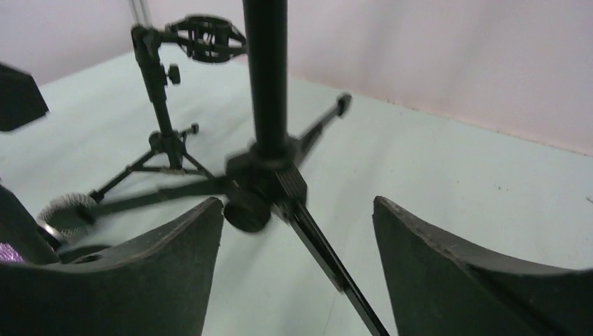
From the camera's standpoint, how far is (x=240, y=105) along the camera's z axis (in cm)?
57.3

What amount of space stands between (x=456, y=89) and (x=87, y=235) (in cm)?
63.1

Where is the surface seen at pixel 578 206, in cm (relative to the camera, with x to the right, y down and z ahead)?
(39.3, 5.3, 41.9)

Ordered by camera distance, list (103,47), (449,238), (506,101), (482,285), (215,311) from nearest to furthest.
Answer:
(482,285)
(449,238)
(215,311)
(506,101)
(103,47)

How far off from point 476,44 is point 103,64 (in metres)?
0.764

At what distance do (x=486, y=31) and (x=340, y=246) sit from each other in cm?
44.2

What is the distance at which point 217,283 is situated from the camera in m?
0.307

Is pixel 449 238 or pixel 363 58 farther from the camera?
pixel 363 58

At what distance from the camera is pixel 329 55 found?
2.084ft

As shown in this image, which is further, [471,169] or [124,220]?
[471,169]

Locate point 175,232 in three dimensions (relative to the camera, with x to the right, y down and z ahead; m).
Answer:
(-0.040, 0.020, 0.096)

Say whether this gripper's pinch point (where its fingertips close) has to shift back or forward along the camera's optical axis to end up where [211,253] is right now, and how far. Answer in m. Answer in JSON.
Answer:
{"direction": "back", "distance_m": 0.022}

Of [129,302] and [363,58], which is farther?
[363,58]

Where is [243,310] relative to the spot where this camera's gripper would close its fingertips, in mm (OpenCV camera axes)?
(-53, 119, 139)

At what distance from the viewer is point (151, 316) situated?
0.077m

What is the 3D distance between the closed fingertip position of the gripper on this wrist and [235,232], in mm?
227

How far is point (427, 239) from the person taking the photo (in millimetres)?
91

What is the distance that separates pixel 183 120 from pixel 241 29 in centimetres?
29.0

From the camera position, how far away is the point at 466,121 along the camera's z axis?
596 mm

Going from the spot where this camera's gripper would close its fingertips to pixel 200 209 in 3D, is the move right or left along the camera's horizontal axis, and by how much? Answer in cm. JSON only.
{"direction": "left", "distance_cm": 4.0}

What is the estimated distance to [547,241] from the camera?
14.55 inches

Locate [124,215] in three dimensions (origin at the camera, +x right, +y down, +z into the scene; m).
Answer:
(-0.213, 0.056, 0.365)

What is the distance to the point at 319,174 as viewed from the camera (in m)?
0.440

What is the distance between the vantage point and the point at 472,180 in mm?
449

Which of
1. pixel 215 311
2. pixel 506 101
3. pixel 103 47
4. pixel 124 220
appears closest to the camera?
pixel 215 311

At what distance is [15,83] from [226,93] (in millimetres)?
462

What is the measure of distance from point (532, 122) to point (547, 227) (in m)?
0.249
